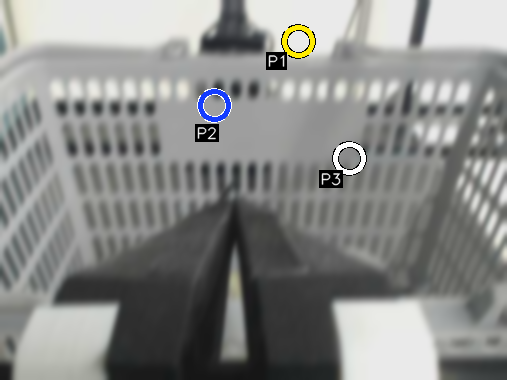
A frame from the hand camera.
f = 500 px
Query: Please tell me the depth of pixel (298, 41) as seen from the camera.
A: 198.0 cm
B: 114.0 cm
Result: B
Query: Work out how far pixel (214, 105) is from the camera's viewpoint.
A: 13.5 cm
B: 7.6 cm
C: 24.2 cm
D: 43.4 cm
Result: D
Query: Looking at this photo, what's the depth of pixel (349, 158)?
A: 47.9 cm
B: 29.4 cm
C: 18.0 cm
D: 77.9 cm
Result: A
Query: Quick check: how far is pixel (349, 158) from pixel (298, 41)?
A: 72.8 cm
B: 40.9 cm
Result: A
